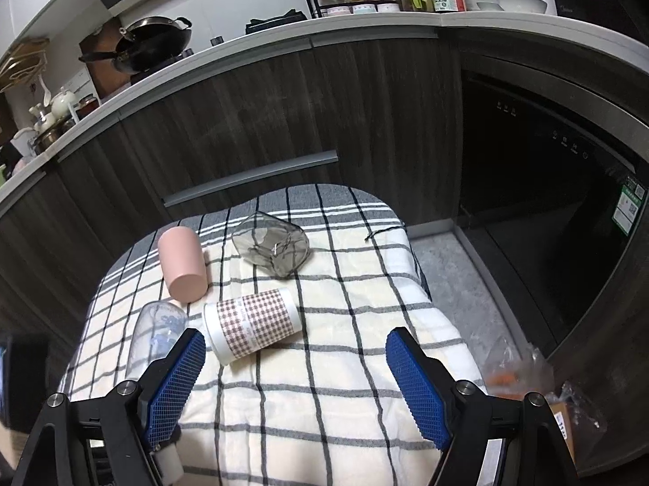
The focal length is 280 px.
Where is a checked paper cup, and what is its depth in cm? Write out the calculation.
Pixel: (242, 325)
Endpoints: (243, 296), (261, 348)
Apparent size = sqrt((261 - 243)**2 + (348 - 296)**2) = 55 px
Real size ~ 5.6 cm
Distance = focal length * real size / apparent size = 280 * 5.6 / 55 = 28.5 cm
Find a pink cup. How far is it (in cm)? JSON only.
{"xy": [178, 246], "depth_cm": 38.2}
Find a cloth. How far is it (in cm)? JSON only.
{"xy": [302, 436], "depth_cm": 21.5}
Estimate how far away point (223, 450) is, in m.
0.214
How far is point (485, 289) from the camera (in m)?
0.771
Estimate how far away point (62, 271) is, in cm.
71.6
